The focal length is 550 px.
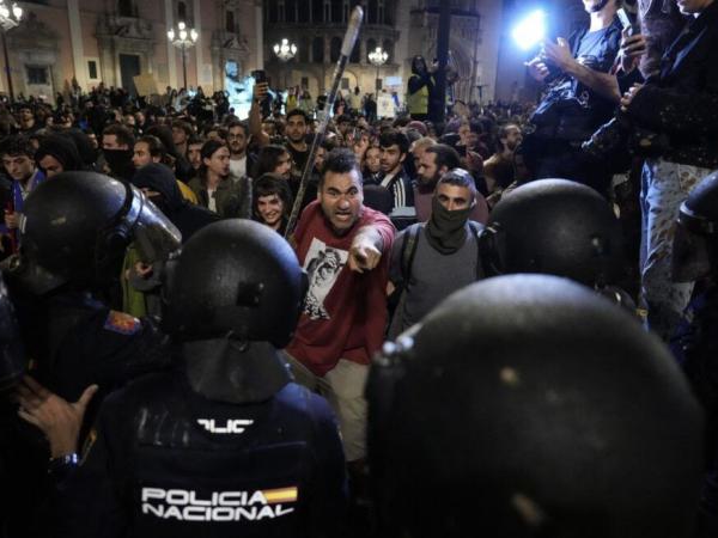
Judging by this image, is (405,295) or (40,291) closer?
(40,291)

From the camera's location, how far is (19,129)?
11090 mm

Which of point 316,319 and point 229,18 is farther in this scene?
point 229,18

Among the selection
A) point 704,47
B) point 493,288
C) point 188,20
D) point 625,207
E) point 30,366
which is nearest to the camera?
point 493,288

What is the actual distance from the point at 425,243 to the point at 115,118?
12.1m

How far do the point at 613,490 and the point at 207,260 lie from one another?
4.43 ft

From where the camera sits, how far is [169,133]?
698 centimetres

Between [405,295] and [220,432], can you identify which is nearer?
[220,432]

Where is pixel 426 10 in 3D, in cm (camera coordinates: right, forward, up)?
(621, 5112, 2385)

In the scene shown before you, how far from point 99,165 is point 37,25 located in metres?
31.2

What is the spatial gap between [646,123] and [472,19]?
53971 mm

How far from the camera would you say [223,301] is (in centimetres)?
176

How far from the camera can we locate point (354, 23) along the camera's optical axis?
3.06 metres

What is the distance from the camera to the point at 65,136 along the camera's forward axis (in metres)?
5.19

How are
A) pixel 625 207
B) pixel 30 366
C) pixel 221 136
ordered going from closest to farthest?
pixel 30 366 < pixel 625 207 < pixel 221 136

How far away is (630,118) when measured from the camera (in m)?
3.14

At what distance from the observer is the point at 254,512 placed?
1587mm

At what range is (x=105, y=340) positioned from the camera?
2.19 meters

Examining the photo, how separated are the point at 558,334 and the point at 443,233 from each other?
2.65 meters

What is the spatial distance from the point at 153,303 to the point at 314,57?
168 ft

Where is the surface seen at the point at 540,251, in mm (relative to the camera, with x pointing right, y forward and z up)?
(683, 2110, 66)

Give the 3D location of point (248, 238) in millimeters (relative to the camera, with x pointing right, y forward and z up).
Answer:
(-376, 1866, 104)

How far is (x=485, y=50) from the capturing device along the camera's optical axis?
52449mm
